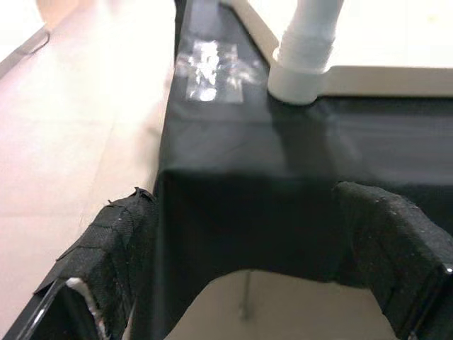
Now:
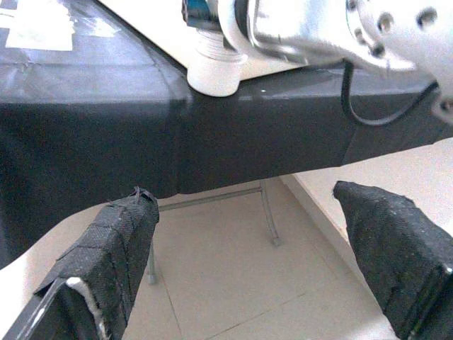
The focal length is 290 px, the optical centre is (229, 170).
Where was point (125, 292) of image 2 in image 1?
on the gripper
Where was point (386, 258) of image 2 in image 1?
on the gripper
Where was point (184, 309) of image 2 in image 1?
out of view
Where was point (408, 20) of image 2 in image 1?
out of view
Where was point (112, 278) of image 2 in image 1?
on the gripper
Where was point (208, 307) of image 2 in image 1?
out of view
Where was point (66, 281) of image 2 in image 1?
on the gripper
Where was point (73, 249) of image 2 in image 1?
on the gripper
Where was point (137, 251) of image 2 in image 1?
on the gripper
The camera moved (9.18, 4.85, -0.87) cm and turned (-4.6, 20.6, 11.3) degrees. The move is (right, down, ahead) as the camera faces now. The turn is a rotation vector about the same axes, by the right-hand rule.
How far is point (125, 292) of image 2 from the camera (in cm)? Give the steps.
Same point in image 1: it moves with the camera, so can't triangulate
Estimated depth ≈ 7.5 cm
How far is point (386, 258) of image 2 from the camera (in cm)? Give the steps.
Same point in image 1: it moves with the camera, so can't triangulate
Estimated depth ≈ 7.4 cm
